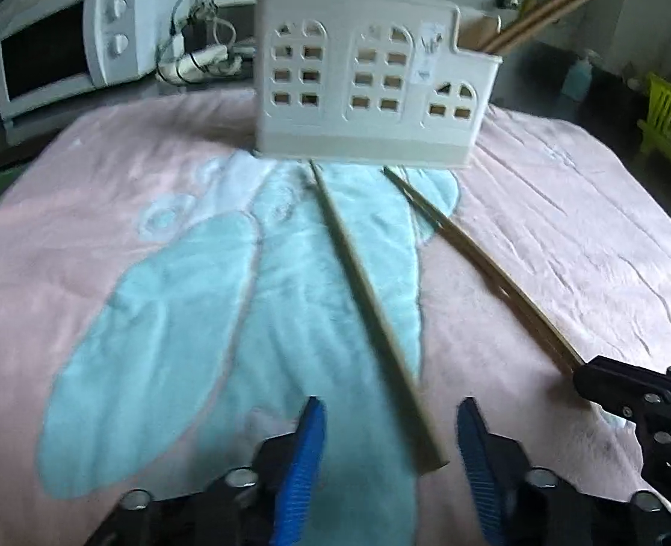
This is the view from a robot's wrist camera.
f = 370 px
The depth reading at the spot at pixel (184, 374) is 0.158 m.
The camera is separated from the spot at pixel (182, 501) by 0.070 m.
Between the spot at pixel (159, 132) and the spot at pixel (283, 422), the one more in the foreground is the spot at pixel (283, 422).
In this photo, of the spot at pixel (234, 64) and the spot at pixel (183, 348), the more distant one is the spot at pixel (234, 64).
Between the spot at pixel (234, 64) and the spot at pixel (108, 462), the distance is 0.710 m.
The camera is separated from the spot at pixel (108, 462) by 0.123 m.
